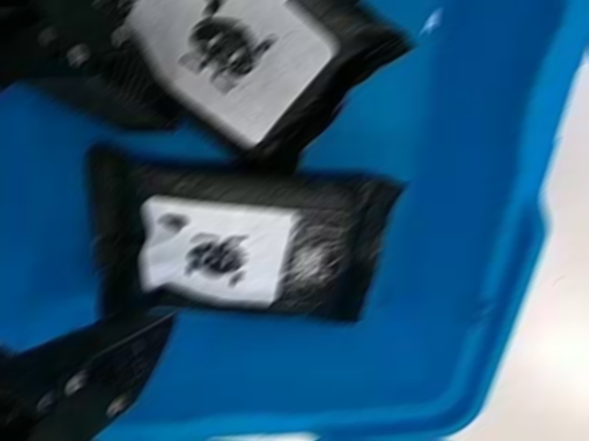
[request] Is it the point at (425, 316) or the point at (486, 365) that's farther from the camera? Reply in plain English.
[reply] The more distant is the point at (425, 316).
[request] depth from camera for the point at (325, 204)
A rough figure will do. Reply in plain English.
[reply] 0.18 m from the camera.
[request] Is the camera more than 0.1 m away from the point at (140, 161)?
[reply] yes
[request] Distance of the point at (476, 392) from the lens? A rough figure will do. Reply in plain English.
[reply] The depth is 0.18 m.
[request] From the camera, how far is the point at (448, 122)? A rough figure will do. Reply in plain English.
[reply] Somewhere near 0.18 m.
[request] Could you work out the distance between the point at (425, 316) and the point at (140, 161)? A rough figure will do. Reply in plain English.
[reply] About 0.16 m, straight-line.
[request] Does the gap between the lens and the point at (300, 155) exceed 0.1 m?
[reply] yes
